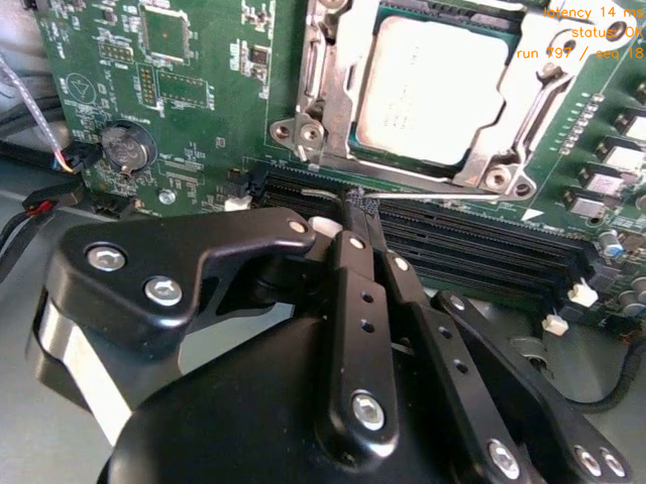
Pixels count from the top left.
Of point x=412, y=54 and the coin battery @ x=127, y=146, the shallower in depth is point x=412, y=54.
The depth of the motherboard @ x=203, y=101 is 15.3 cm.
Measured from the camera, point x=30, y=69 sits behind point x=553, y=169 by 3.6 cm.
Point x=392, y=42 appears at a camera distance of 12.0 cm.
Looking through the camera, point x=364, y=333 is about 8.2 cm away.
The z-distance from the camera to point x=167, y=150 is 17.2 cm.
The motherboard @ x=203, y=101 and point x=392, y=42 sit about 7.5 cm from each other.
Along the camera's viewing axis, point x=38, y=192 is 18.7 cm out.
